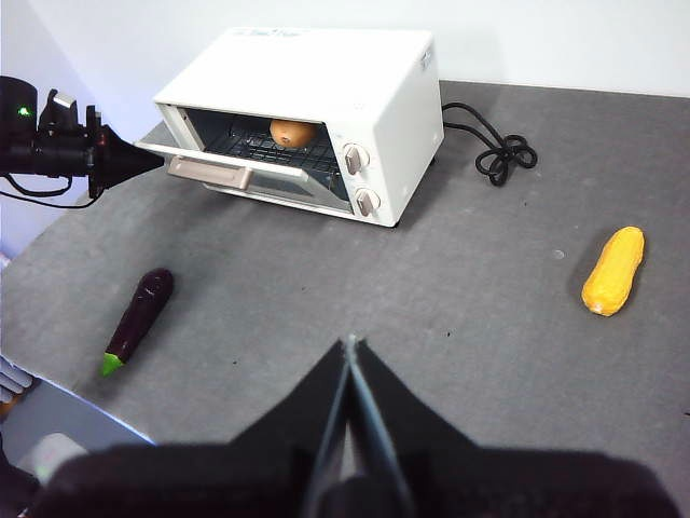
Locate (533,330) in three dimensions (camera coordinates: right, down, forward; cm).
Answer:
(21.2, 8.7, 57.6)

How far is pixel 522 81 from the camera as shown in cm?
88.4

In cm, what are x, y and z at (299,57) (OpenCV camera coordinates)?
(-7.7, -28.3, 69.1)

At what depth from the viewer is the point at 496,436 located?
1.673 feet

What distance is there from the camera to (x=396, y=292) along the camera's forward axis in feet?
2.140

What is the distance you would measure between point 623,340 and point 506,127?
1.372 feet

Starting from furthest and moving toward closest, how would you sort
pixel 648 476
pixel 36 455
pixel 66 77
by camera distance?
1. pixel 66 77
2. pixel 36 455
3. pixel 648 476

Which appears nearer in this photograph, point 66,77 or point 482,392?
point 482,392

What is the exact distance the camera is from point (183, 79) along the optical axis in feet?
2.363

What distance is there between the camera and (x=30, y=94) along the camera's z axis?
21.62 inches

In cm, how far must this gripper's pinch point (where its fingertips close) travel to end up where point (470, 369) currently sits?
46.1

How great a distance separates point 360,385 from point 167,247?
0.766 metres

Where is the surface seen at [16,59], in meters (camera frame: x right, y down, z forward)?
(-0.945, -0.555, 1.360)

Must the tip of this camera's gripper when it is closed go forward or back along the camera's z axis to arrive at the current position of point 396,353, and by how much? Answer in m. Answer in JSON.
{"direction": "forward", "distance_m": 0.462}

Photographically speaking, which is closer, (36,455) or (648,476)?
(648,476)

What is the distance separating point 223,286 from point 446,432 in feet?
2.205

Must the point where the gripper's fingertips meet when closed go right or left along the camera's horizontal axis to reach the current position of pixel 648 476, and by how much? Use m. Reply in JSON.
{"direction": "right", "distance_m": 0.034}

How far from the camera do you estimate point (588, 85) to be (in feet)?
2.750

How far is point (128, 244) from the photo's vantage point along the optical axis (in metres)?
0.830

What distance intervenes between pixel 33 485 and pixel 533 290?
636 mm

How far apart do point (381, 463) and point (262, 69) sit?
0.688 metres

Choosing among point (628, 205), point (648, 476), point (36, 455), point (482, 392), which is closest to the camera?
point (648, 476)

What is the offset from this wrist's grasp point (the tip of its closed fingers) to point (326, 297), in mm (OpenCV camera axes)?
(-38, 30, 539)

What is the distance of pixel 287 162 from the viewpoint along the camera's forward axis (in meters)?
0.785

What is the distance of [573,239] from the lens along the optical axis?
0.648 m

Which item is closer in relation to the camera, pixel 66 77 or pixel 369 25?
pixel 369 25

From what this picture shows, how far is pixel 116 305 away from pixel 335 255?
34.3cm
